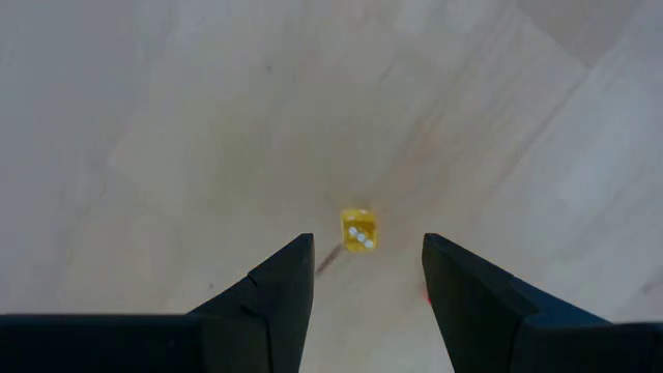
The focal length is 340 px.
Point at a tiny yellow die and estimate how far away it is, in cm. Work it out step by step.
Position in the image: (357, 219)
Edges: (357, 209), (361, 250)
Span in pixels = √((361 − 357)² + (250 − 209)²) = 41 px
Actual span ≈ 2.0 cm
Depth = focal length × actual span / span in pixels = 340 × 2.0 / 41 = 16.6 cm
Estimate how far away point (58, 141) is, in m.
0.142
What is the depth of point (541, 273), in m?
0.170
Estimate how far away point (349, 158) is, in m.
0.161
